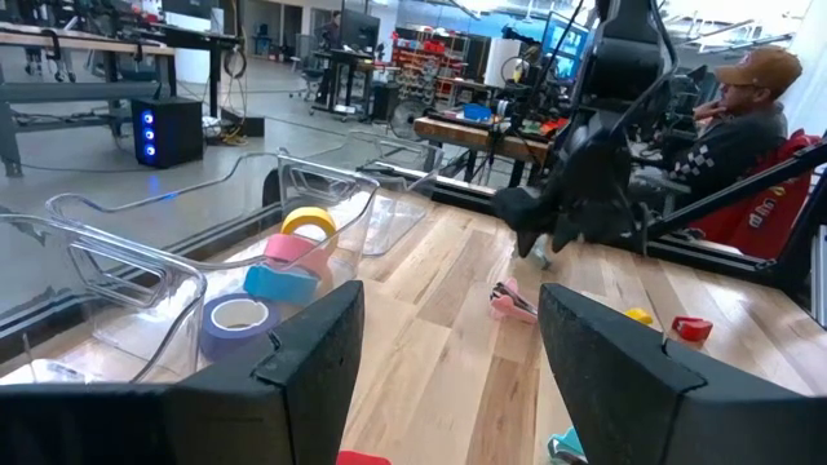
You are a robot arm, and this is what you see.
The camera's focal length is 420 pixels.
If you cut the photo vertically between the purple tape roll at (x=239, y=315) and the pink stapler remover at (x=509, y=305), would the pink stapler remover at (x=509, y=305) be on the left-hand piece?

no

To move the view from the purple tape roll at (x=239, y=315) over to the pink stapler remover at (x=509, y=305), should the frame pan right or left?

right

